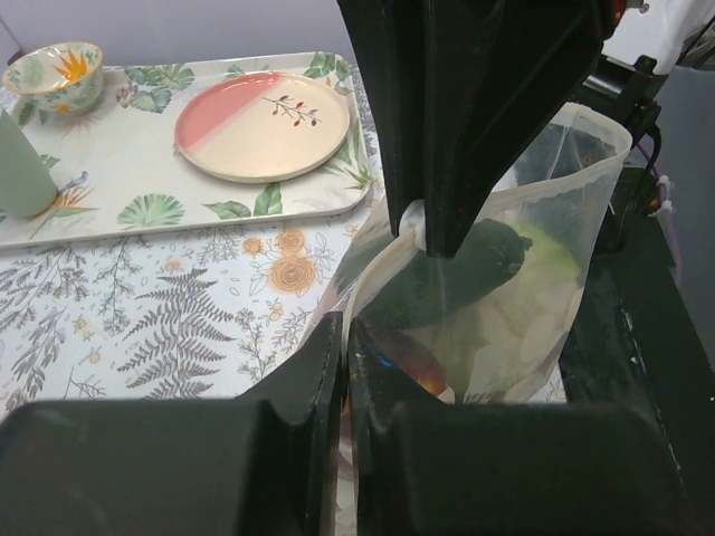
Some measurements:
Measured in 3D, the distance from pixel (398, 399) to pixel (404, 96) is 85 mm.
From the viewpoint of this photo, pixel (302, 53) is 617 mm away.
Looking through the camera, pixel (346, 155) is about 510 mm away.
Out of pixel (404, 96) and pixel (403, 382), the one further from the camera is pixel (404, 96).
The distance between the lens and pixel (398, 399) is 79 mm.
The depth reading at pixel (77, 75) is 588 mm.
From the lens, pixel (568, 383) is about 354 mm away.
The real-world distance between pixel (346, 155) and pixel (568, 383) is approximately 329 mm.
